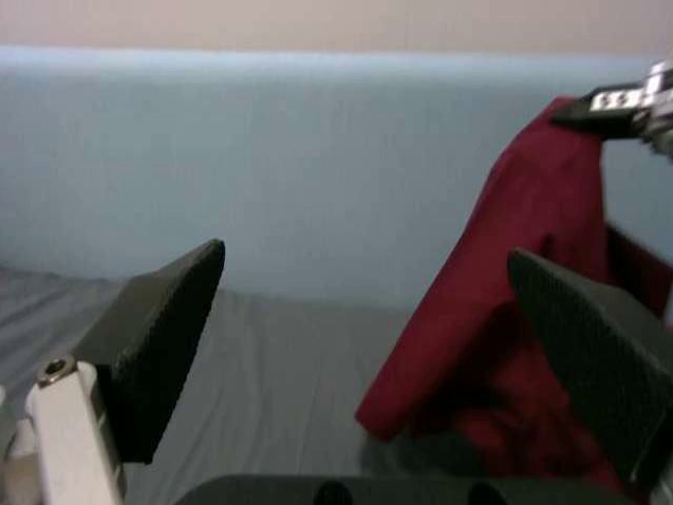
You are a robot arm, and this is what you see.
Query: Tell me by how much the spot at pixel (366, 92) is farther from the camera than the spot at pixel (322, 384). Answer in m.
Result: 0.137 meters
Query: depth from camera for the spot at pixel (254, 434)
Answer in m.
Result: 0.430 meters
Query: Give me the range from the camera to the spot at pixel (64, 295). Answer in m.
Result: 0.667 meters
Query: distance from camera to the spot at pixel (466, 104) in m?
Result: 0.630 meters
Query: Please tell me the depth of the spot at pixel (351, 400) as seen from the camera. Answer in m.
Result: 0.484 meters
